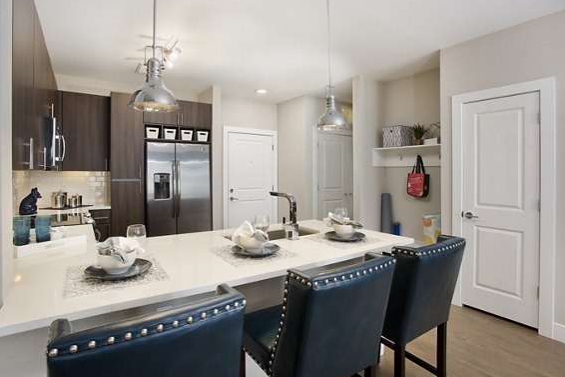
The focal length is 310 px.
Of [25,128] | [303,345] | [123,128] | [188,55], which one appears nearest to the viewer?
[303,345]

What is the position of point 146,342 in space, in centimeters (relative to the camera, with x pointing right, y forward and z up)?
(-32, 73, -36)

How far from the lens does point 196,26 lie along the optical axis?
266 cm

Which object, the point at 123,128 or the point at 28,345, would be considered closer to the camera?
the point at 28,345

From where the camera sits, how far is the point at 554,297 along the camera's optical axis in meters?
2.47

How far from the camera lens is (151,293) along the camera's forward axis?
3.72 feet

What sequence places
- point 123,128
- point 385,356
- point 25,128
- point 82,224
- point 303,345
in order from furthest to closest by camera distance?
1. point 123,128
2. point 82,224
3. point 385,356
4. point 25,128
5. point 303,345

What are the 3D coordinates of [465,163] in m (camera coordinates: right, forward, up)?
(1.75, 2.97, 0.24)

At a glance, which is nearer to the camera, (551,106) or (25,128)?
(25,128)

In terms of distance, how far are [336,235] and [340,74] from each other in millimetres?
2620

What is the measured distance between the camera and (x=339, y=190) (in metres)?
5.28

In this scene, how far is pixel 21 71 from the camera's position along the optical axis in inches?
63.0

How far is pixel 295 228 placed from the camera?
2044mm

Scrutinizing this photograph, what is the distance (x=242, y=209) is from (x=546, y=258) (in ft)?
12.4

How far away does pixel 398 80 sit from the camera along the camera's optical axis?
13.6 ft

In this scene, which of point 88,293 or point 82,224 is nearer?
point 88,293

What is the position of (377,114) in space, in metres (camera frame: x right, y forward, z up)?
(1.30, 4.22, 1.01)

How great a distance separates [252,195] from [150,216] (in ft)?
5.49

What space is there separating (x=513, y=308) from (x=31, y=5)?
4.30m

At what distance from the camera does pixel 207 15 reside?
2488 mm

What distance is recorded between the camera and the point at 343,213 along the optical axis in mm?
2139

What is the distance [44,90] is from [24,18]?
34.6 inches

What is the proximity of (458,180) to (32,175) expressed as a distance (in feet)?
15.8
